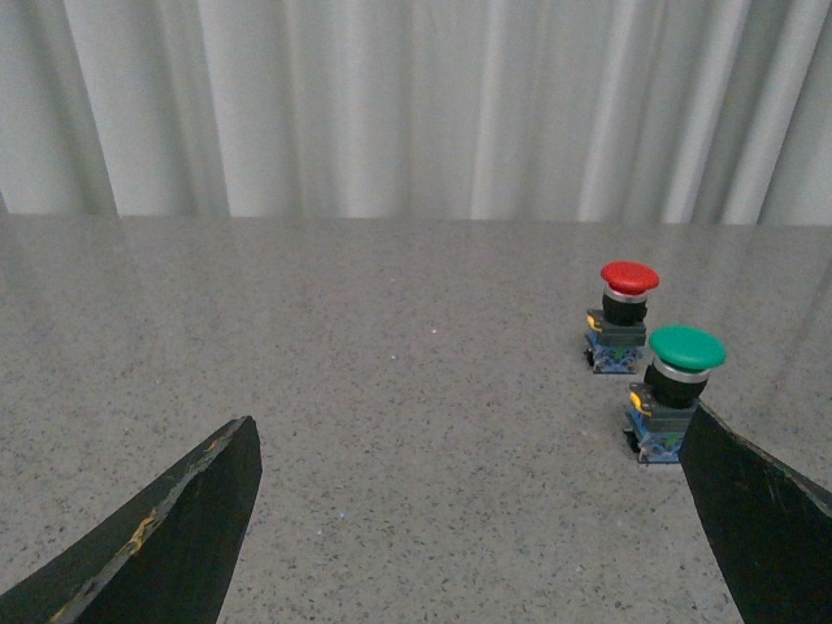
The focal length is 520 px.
Does hugging the left side of the frame give more or less clearance from the red-capped button located at (628, 278) than hugging the right side?
More
Where would you grab the green-capped button located at (685, 347), its left or right side, to pull it in toward the middle of the image?
Left
